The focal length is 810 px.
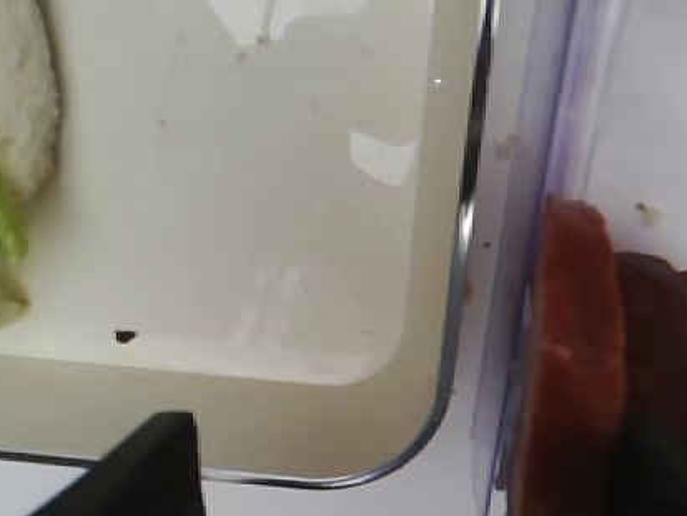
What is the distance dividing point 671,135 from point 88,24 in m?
0.12

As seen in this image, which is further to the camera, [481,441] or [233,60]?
[481,441]

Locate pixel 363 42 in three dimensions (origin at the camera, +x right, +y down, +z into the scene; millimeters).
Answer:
(4, -43, 161)

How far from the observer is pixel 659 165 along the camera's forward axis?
0.542ft

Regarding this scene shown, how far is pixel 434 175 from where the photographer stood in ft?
0.56

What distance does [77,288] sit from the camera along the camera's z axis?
0.20 m

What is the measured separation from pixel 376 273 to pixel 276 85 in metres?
0.05

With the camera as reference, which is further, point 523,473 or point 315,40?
point 315,40

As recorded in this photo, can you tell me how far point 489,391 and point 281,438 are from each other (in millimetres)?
51

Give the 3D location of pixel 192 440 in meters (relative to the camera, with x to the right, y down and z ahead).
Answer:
(-0.020, 0.024, 0.110)

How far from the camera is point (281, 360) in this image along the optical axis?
19.7cm

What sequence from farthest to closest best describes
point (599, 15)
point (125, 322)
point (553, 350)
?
point (125, 322) → point (599, 15) → point (553, 350)

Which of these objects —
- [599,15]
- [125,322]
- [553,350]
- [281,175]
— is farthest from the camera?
[125,322]

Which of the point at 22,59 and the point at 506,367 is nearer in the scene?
the point at 22,59

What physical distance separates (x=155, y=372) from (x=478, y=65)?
11.1cm

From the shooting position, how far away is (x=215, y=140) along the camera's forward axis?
0.17m

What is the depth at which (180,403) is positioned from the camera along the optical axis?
195mm

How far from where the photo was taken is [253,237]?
183 millimetres

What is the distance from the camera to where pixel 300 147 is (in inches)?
6.78

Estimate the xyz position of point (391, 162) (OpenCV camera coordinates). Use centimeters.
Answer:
(1.0, -2.0, 17.1)

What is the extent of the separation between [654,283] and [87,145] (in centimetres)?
11.9

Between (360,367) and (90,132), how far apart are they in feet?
0.26

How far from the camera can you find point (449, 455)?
205 mm
